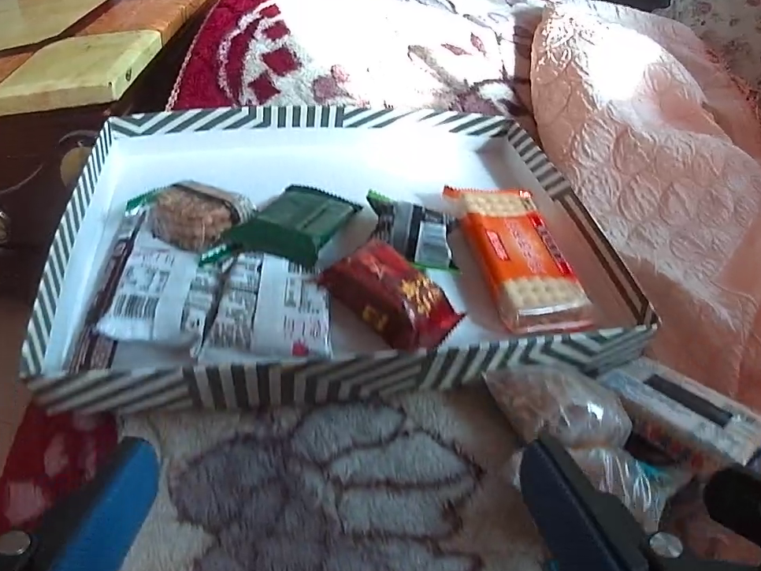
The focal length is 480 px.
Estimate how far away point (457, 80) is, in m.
0.373
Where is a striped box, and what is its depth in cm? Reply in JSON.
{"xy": [266, 384], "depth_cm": 20.1}
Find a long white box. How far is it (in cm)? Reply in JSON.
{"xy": [684, 412], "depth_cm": 19.9}
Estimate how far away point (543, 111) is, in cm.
35.2
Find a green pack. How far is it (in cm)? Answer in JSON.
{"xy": [298, 222], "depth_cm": 26.6}
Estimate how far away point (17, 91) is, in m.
0.390
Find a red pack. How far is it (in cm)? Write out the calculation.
Pixel: (392, 297)
Edge pixels: (366, 324), (415, 267)
Apparent span = sqrt((415 - 366)^2 + (324 - 267)^2) = 75 px
Physical span ≈ 3.6 cm
Depth = focal length * physical span / apparent span = 480 * 3.6 / 75 = 23.0 cm
